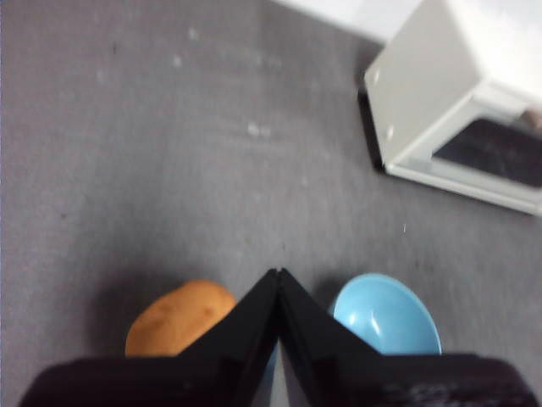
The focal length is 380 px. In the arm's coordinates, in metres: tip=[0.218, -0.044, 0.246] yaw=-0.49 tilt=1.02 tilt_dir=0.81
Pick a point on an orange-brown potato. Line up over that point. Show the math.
Orange-brown potato: at (181, 315)
Spot straight below the gripper: (156, 402)
Gap right in the picture ≈ 0.000 m
Gap up in the picture ≈ 0.050 m
Picture right, in the arm's axes = (cos(yaw), sin(yaw)) = (cos(-0.49), sin(-0.49)) = (0.882, -0.471)
Picture up, in the arm's axes = (-sin(yaw), cos(yaw)) = (0.471, 0.882)
Move = gap right × picture right + gap up × picture up = 0.000 × (0.882, -0.471) + 0.050 × (0.471, 0.882) = (0.024, 0.044) m
Goal = tip + move = (0.218, -0.044) + (0.024, 0.044) = (0.242, 0.000) m
Length of the move = √(0.024² + 0.044²) = 0.050 m
Lined up already (within 0.02 m)? 0.050 ≥ 0.02, so no
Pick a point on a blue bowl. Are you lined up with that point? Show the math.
Blue bowl: at (377, 307)
Spot straight below the gripper: (156, 402)
Gap right in the picture ≈ 0.213 m
Gap up in the picture ≈ 0.101 m
Picture right, in the arm's axes = (cos(yaw), sin(yaw)) = (cos(-0.49), sin(-0.49)) = (0.882, -0.471)
Picture up, in the arm's axes = (-sin(yaw), cos(yaw)) = (0.471, 0.882)
Move = gap right × picture right + gap up × picture up = 0.213 × (0.882, -0.471) + 0.101 × (0.471, 0.882) = (0.235, -0.011) m
Goal = tip + move = (0.218, -0.044) + (0.235, -0.011) = (0.453, -0.055) m
Length of the move = √(0.235² + (-0.011)²) = 0.235 m
Lined up (within 0.02 m)? 0.235 ≥ 0.02, so no
